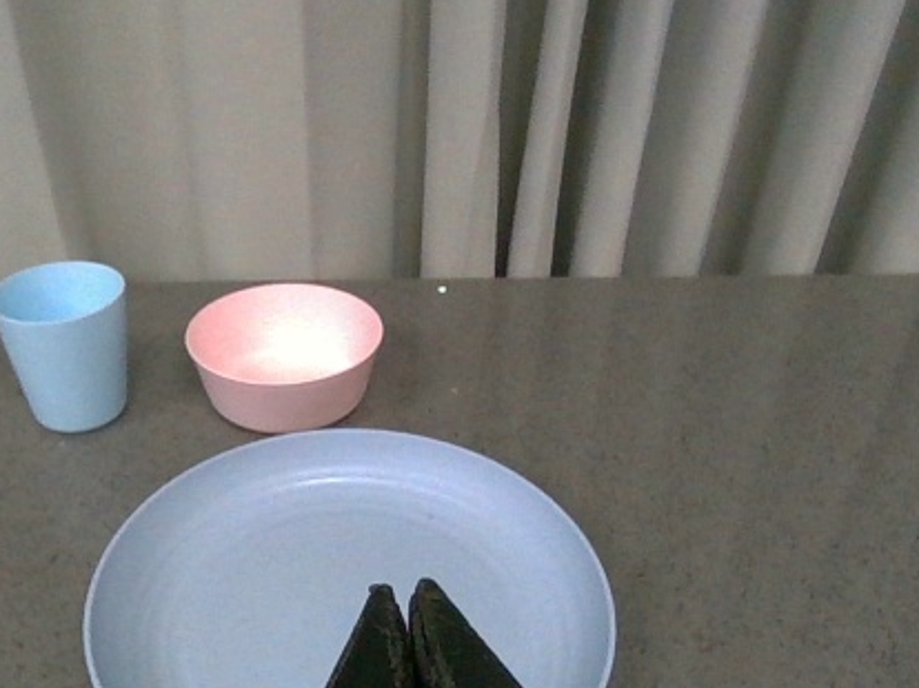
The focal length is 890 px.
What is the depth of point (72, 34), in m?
0.61
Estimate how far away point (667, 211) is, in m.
0.68
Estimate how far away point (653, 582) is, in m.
0.42
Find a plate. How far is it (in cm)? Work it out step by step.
Position in the image: (229, 587)
Opposite edges: (89, 670), (589, 548)
Apparent size = sqrt((589 - 89)^2 + (670 - 548)^2) = 515 px
Physical size ≈ 22.0 cm
Depth = focal length * physical size / apparent size = 890 * 22.0 / 515 = 38.0 cm
